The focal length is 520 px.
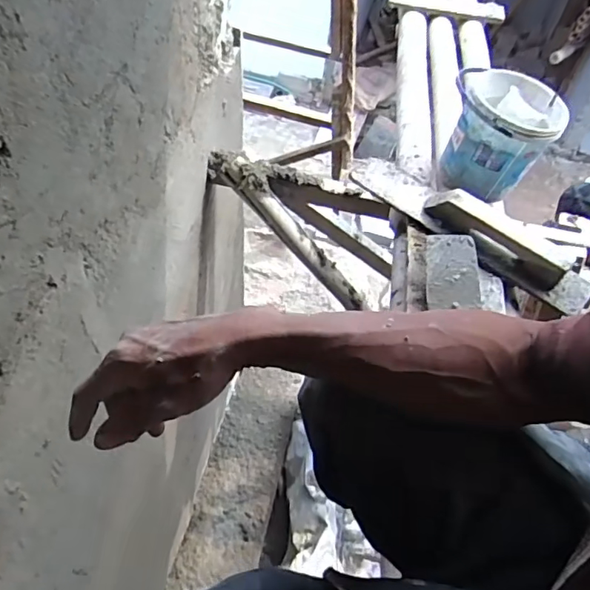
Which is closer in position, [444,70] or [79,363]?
[79,363]

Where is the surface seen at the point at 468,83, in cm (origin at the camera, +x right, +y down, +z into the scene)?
(34.7, -42.4, 105.2)

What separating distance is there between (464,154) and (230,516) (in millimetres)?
1839

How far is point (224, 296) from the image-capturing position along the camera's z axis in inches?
65.88

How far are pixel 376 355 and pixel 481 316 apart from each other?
9.1cm

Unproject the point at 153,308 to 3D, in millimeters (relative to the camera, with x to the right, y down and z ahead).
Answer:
(-288, 28, 1072)

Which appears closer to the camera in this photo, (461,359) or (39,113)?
(461,359)

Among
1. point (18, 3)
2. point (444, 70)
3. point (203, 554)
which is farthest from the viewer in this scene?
point (203, 554)

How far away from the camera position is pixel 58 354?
754 millimetres

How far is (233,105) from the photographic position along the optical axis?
1.309 m

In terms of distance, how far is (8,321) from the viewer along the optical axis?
610 mm

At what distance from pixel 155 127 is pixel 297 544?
1.746 metres

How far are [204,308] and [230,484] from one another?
3.677 feet

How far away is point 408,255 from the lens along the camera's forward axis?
0.982m

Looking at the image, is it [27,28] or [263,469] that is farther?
[263,469]

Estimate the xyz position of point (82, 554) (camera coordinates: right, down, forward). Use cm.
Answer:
(-43.0, 52.7, 106.4)

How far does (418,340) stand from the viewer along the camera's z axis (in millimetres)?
383

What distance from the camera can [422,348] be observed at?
0.381 meters

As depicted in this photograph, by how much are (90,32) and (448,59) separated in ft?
4.947

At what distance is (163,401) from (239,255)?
1403mm

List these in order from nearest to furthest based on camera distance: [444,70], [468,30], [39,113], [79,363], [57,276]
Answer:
[39,113], [57,276], [79,363], [468,30], [444,70]

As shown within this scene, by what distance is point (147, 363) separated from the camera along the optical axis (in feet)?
1.169

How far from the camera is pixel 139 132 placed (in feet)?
2.711
